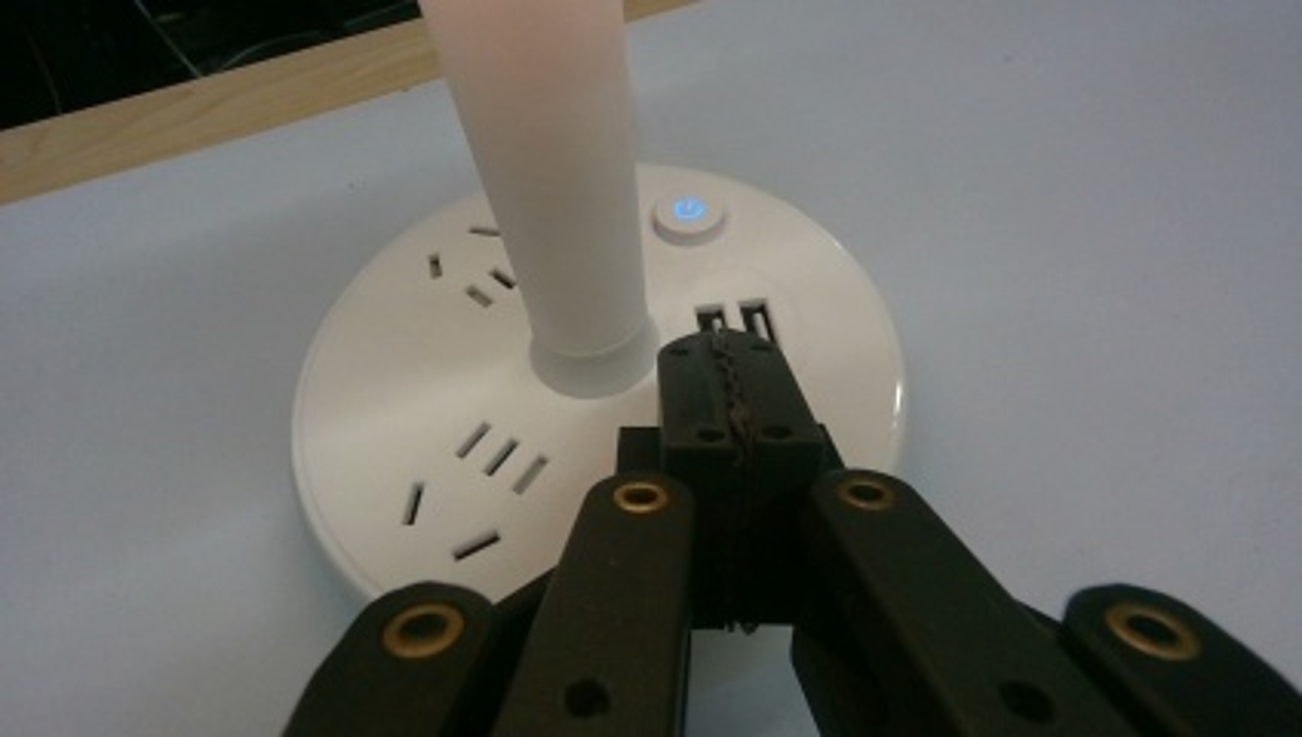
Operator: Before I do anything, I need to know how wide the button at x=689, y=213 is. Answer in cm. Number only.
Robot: 1.5
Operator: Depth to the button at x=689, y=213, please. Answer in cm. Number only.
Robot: 14.5
